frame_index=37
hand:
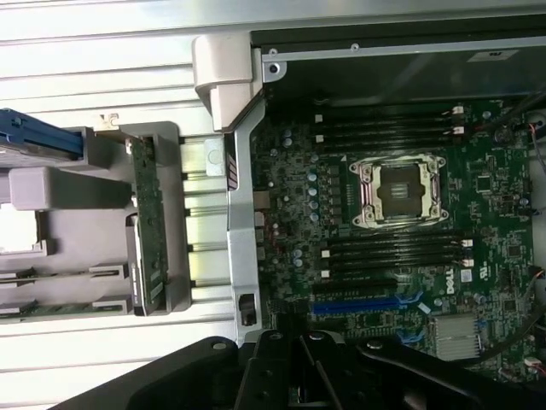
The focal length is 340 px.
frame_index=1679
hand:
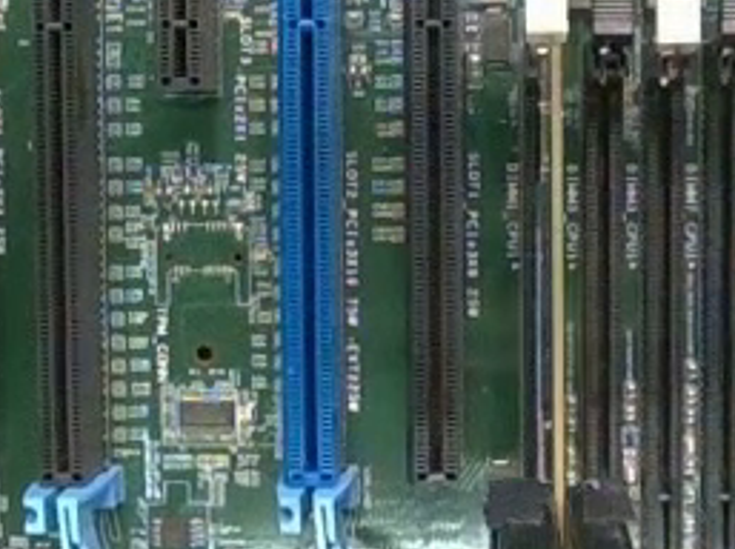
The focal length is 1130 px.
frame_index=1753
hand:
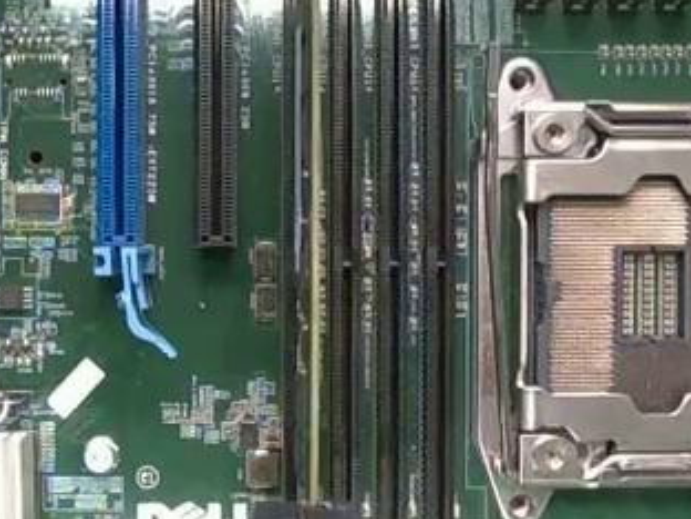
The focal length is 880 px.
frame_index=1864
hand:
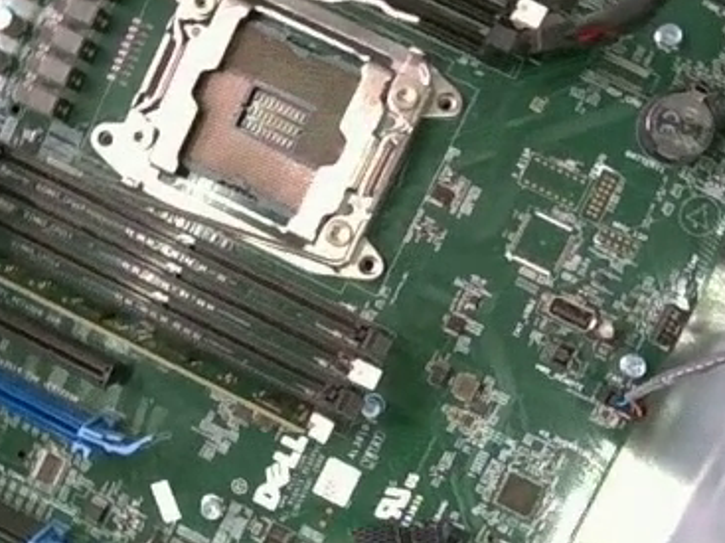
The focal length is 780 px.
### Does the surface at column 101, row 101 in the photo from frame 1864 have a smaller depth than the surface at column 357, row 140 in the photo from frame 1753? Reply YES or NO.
NO

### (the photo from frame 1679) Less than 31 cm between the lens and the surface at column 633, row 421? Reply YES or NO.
YES

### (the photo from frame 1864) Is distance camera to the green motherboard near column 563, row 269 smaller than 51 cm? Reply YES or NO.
YES

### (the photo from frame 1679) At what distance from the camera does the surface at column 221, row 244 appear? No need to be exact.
20 cm

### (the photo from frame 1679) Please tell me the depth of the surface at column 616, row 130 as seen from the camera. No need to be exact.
18 cm

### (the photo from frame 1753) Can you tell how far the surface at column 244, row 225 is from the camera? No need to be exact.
19 cm

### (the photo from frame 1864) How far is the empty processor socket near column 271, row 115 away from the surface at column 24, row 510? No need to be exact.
15 cm

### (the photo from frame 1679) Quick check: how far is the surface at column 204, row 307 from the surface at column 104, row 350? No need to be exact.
2 cm

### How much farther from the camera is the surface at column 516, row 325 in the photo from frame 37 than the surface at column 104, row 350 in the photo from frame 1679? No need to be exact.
16 cm

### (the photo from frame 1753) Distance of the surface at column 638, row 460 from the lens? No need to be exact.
20 cm

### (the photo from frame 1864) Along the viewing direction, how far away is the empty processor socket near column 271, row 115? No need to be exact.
25 cm

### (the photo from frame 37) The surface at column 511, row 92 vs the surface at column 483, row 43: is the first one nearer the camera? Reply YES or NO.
NO

